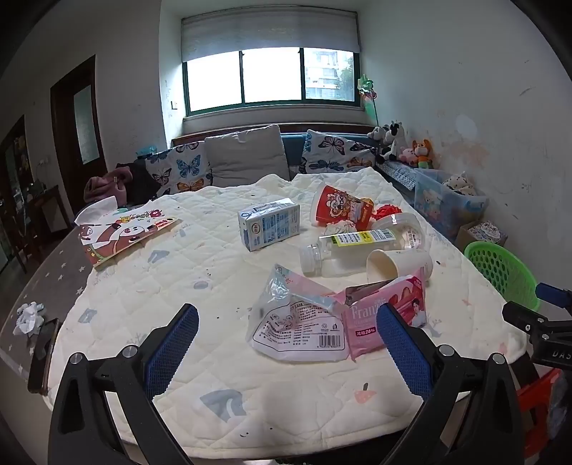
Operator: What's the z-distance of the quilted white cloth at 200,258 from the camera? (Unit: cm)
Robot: 38.3 cm
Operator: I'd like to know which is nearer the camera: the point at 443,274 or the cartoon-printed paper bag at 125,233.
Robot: the point at 443,274
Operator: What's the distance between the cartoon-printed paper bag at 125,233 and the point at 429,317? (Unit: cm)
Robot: 64.3 cm
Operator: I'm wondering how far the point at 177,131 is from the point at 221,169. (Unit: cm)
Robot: 89.8 cm
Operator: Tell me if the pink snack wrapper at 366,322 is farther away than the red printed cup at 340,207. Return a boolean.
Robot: false
